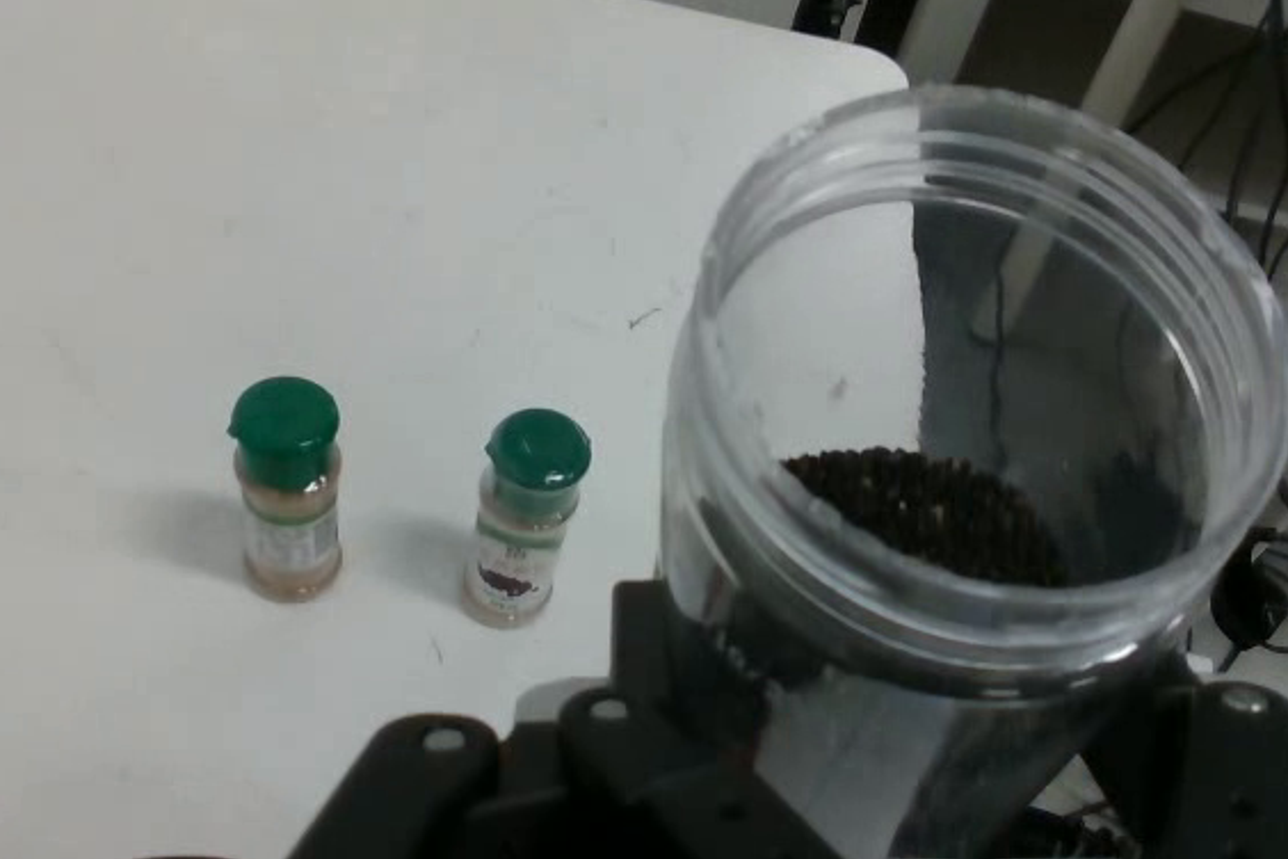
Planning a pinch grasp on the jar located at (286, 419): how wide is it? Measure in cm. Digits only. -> 3.3
